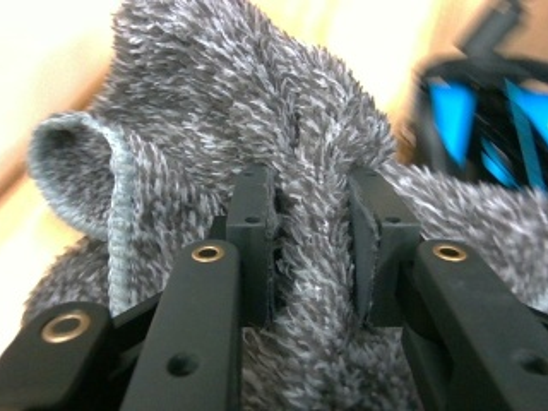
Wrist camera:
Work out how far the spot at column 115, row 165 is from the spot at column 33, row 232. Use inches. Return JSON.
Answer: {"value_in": 2.8}
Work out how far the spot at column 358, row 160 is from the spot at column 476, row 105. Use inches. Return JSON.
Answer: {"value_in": 2.9}
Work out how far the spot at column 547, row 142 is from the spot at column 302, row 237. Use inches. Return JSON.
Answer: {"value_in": 4.2}
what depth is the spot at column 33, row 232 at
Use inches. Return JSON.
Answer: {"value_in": 5.7}
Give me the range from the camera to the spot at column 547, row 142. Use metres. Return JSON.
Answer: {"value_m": 0.132}
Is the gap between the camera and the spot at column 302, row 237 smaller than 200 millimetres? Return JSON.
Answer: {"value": true}
